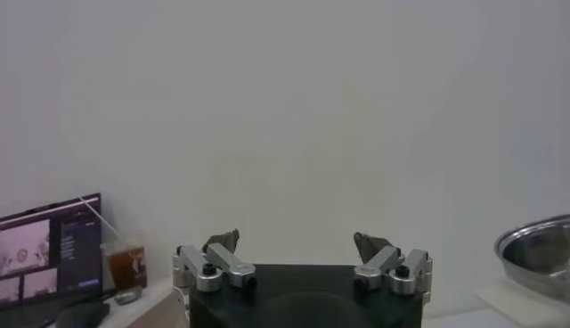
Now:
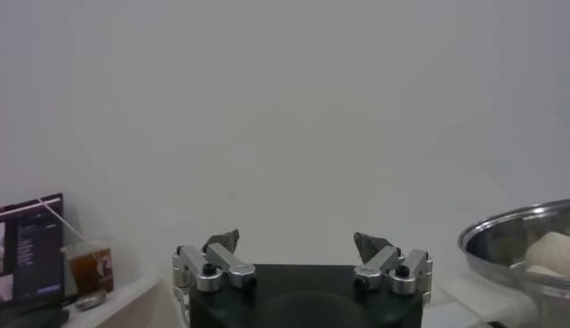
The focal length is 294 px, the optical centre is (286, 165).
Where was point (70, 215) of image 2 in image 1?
[107, 214]
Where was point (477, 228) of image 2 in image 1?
[515, 235]
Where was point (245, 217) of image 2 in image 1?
[272, 219]
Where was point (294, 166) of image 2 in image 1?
[321, 168]
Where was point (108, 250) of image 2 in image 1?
[142, 249]
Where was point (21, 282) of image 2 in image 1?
[64, 276]
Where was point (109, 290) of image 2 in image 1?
[144, 286]
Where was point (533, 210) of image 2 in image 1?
out of view
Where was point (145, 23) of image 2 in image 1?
[177, 31]
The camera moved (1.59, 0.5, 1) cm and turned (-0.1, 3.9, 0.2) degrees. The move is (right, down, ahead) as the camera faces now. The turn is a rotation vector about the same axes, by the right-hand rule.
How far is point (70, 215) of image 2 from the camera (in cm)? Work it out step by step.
In image 1: (107, 214)
Lens distortion: small
With the camera's turn undone = (107, 214) rotated by (0.1, -3.9, -0.2) degrees = (79, 216)
Disparity in x = 79 - 70 = 9 px, too small to triangulate
Depth by eye ≈ 70.6 cm
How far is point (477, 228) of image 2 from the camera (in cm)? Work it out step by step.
In image 1: (515, 235)
Lens distortion: small
With the camera's turn undone = (515, 235) rotated by (0.1, -3.9, -0.2) degrees = (485, 230)
Disparity in x = 485 - 477 = 8 px, too small to triangulate
Depth by eye ≈ 41.2 cm
